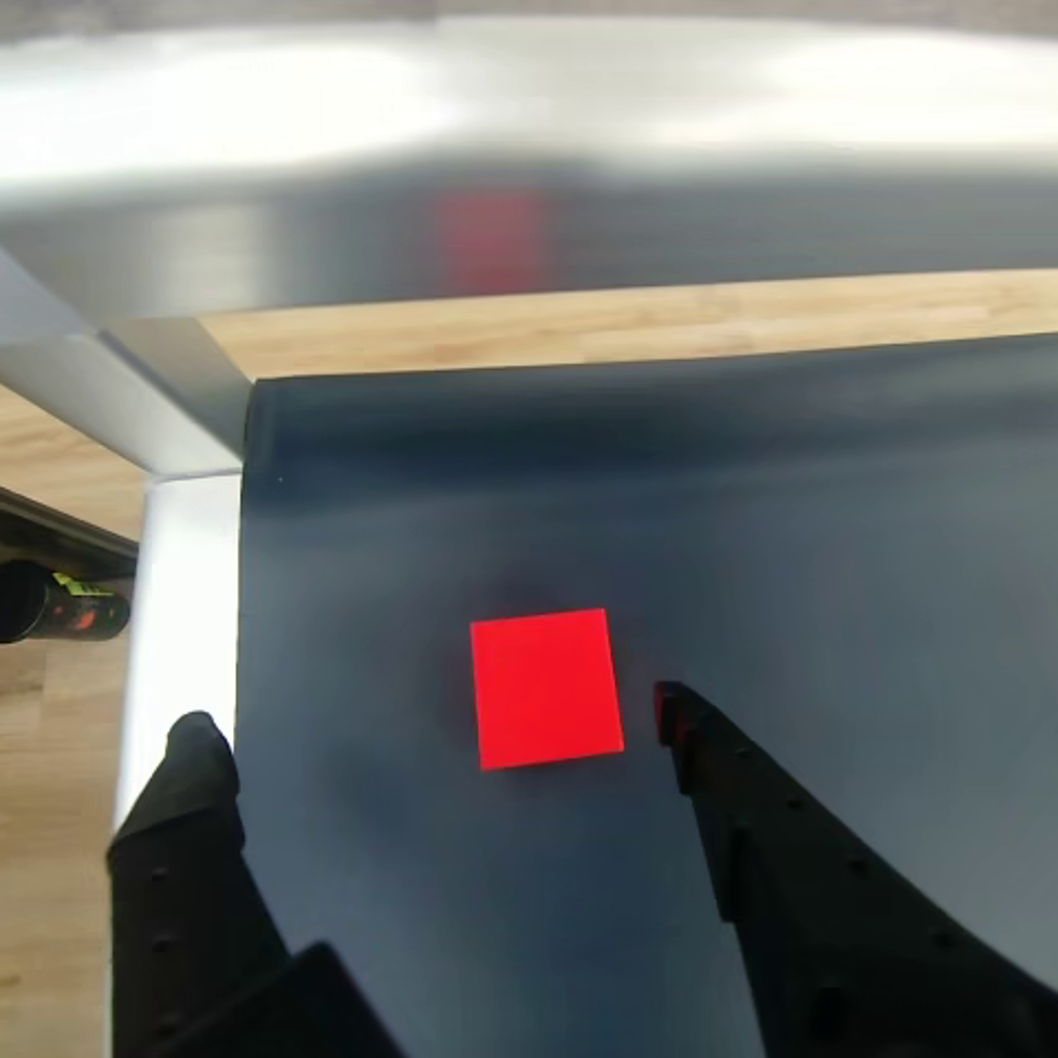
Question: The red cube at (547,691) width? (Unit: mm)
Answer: 30 mm

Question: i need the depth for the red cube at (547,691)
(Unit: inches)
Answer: 4.5 in

